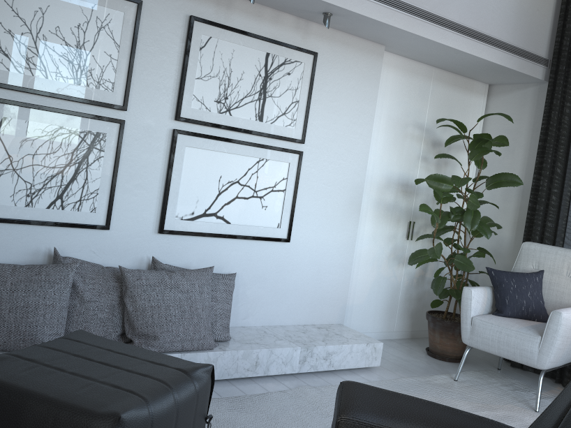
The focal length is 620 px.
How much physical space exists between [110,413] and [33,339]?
1110mm

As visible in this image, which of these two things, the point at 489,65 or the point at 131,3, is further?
the point at 489,65

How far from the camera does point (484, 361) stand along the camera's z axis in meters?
4.05

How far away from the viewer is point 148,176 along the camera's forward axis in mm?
3026

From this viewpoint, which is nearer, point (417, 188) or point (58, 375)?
point (58, 375)

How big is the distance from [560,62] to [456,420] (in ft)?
9.62

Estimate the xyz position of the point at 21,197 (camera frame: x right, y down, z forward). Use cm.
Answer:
(-114, -7, 271)

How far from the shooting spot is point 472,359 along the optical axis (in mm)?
4045

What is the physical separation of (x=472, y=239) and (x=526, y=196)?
50cm

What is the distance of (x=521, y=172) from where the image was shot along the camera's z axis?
423cm

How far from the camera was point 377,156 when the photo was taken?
13.0 ft

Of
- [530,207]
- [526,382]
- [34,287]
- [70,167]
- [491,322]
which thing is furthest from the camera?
[530,207]

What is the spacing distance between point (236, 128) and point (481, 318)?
171 centimetres

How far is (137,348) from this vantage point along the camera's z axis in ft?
6.96

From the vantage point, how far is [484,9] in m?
3.64

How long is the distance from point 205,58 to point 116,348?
62.5 inches

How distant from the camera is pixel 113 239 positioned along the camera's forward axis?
2.98 m

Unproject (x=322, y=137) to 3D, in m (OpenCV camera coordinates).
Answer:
(0.22, -0.44, 3.58)

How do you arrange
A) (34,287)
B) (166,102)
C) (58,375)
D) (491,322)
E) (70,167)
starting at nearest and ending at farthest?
1. (58,375)
2. (34,287)
3. (70,167)
4. (166,102)
5. (491,322)

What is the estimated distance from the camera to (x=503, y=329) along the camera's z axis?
3.35 m

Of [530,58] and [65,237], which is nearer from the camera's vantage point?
[65,237]

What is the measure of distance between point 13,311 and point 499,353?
7.94 feet

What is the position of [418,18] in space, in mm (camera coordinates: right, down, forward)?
(734, -1079, 3349)
